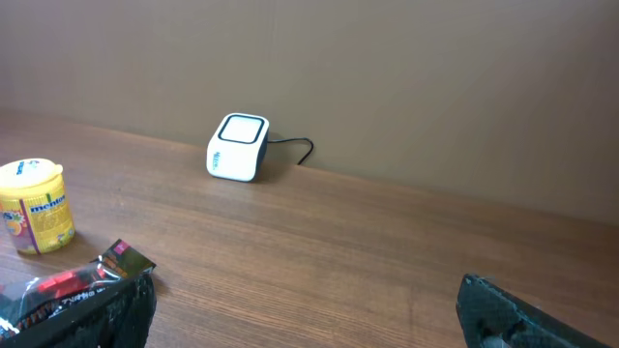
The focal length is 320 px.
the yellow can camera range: 32 centimetres.
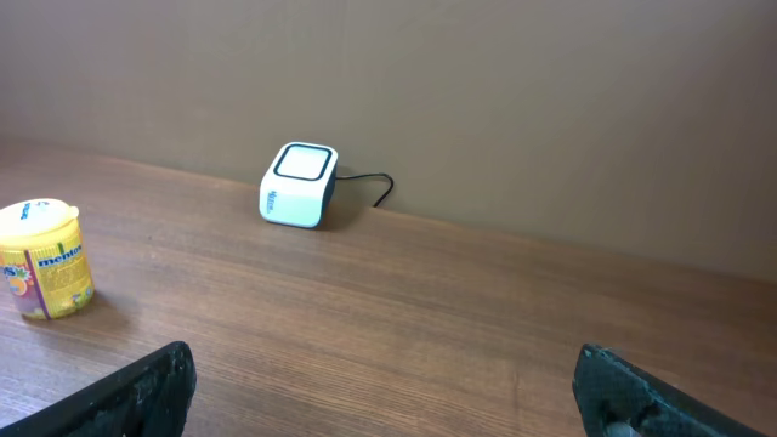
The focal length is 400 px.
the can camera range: 32 centimetres.
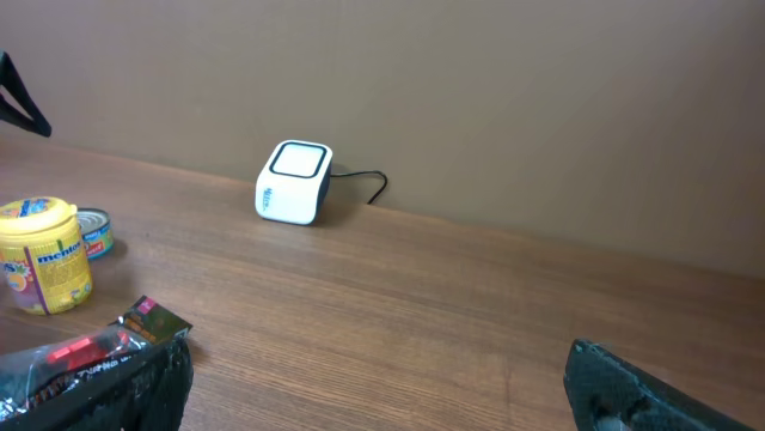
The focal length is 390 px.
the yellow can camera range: 32 centimetres.
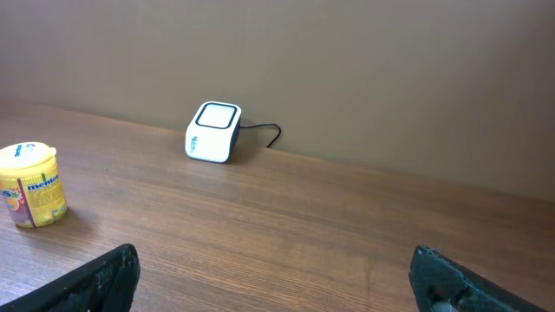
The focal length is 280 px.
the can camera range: 32 centimetres.
